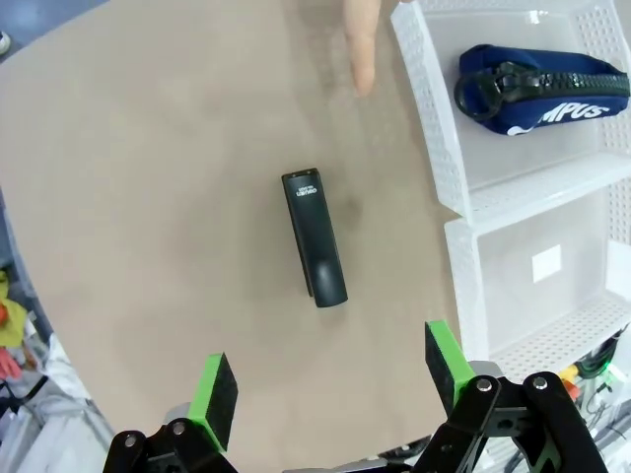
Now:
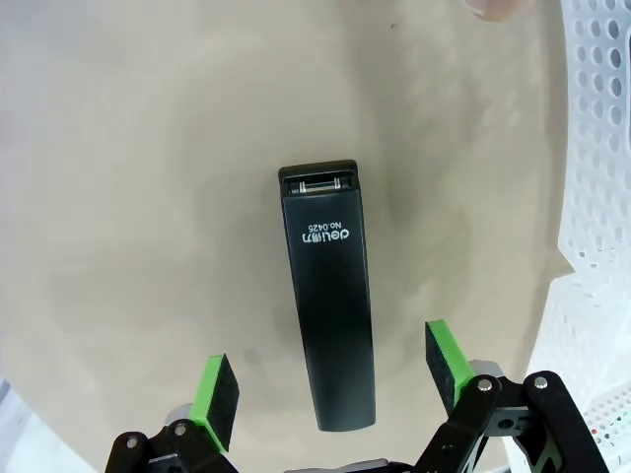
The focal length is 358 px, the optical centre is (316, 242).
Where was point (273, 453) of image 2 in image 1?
[291, 395]
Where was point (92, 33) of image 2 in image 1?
[185, 114]
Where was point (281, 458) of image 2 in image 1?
[298, 400]
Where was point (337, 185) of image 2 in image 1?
[309, 173]
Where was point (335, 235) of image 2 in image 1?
[311, 191]
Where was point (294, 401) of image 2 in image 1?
[302, 332]
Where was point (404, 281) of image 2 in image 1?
[353, 232]
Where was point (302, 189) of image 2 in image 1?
[293, 175]
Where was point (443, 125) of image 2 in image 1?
[355, 147]
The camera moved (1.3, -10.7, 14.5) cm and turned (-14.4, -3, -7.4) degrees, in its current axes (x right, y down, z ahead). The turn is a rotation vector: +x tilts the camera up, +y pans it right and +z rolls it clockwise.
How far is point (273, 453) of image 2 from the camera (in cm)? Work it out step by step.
Match in image 1: (291, 395)
Lens distortion: too large to triangulate
Depth by eye: about 26.0 cm
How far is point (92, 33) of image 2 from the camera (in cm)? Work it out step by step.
Match in image 1: (185, 114)
Lens distortion: too large to triangulate
Depth by eye: about 11.2 cm
